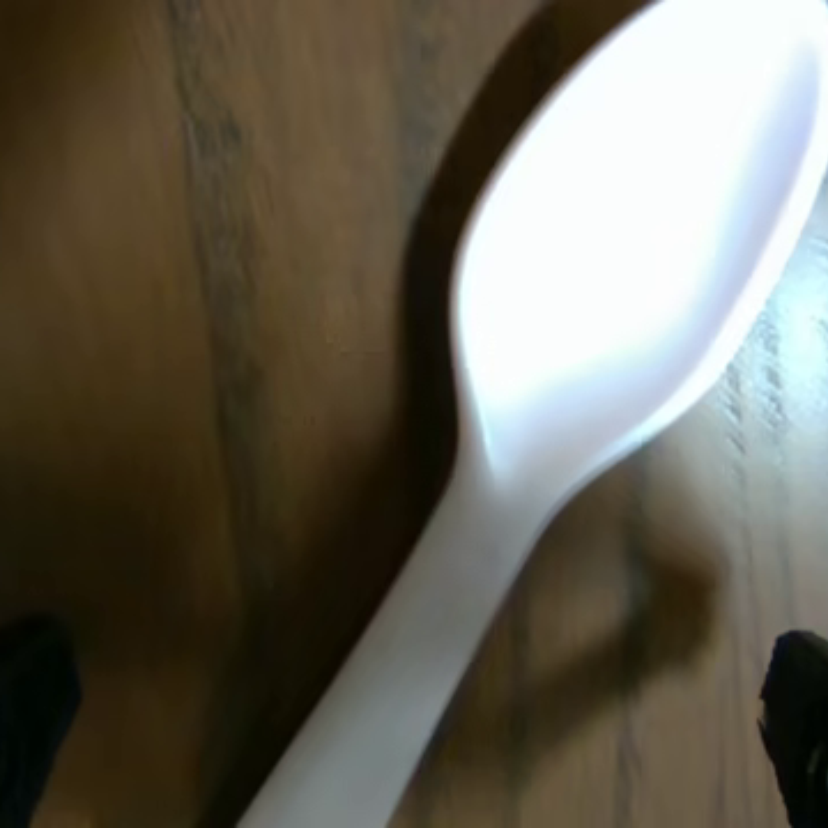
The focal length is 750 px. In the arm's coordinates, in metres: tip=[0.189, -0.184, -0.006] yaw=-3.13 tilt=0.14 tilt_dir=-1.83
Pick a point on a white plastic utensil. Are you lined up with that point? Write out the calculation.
White plastic utensil: at (647, 196)
Spot straight below the gripper: (411, 651)
Gap right in the picture ≈ 0.026 m
Gap up in the picture ≈ 0.060 m
Picture right, in the arm's axes = (cos(yaw), sin(yaw)) = (cos(-3.13), sin(-3.13)) = (-1.000, -0.012)
Picture up, in the arm's axes = (-sin(yaw), cos(yaw)) = (0.012, -1.000)
Move = gap right × picture right + gap up × picture up = 0.026 × (-1.000, -0.012) + 0.060 × (0.012, -1.000) = (-0.025, -0.060) m
Target = tip + move = (0.189, -0.184) + (-0.025, -0.060) = (0.164, -0.244) m
Length of the move = √((-0.025)² + (-0.060)²) = 0.065 m
Lined up (within 0.02 m)? 0.065 ≥ 0.02, so no
